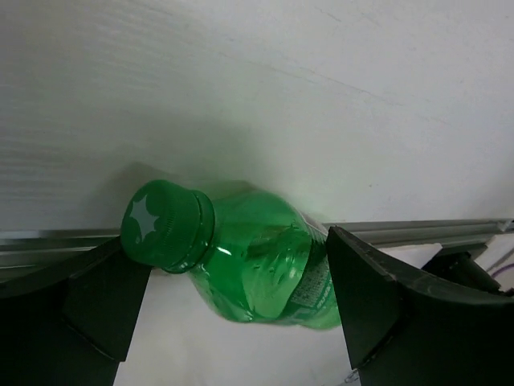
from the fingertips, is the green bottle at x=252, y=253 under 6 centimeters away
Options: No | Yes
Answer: Yes
